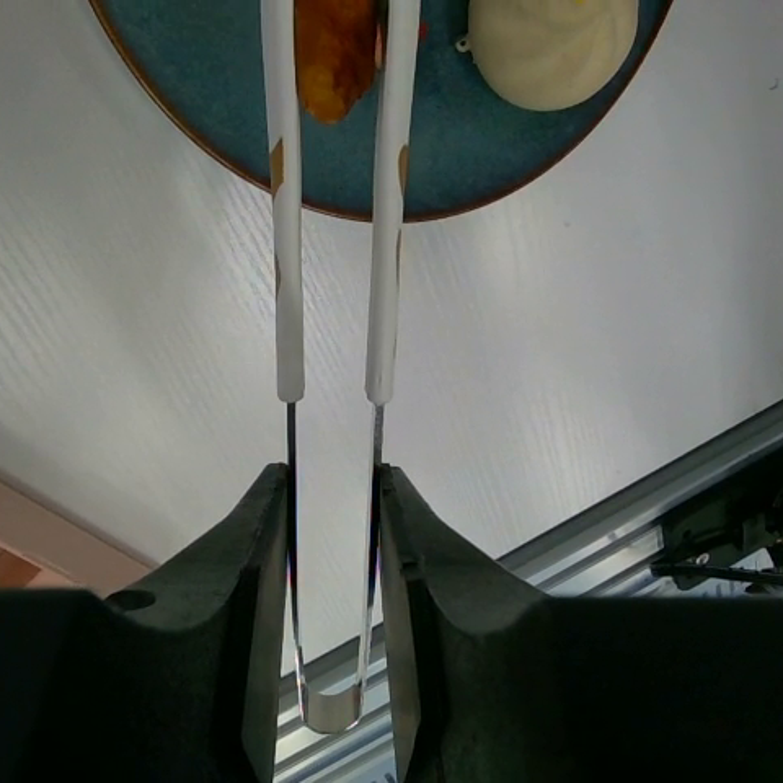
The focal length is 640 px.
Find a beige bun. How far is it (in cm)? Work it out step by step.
Pixel: (545, 56)
Edges: (473, 55), (625, 55)
Span in the image = 625 - 473 = 152 px
Physical span: about 5.1 cm
Distance = focal length * physical span / span in the image = 640 * 5.1 / 152 = 21.5 cm
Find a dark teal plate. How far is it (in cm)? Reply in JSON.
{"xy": [480, 147], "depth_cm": 24.0}
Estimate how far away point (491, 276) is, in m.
0.29
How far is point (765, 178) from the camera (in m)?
0.31
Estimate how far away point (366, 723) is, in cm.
39.3
